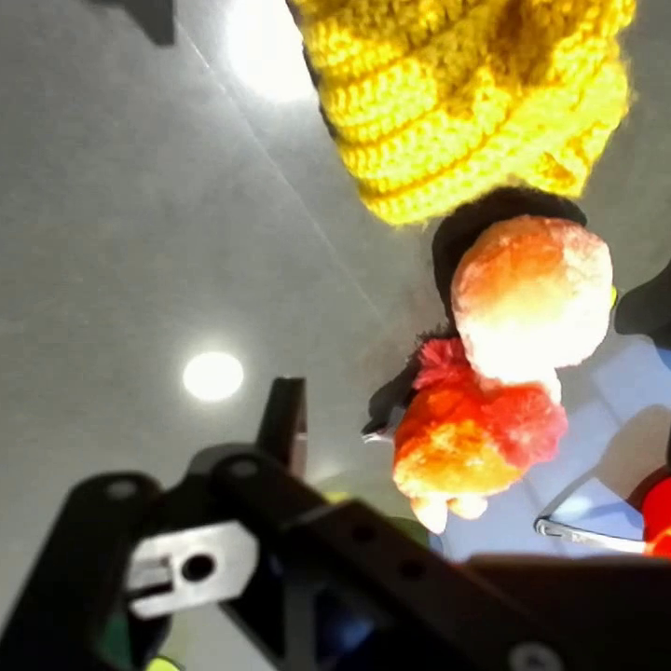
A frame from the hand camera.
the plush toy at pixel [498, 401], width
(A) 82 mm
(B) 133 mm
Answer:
A
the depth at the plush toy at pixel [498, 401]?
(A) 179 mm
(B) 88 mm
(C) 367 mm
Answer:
C
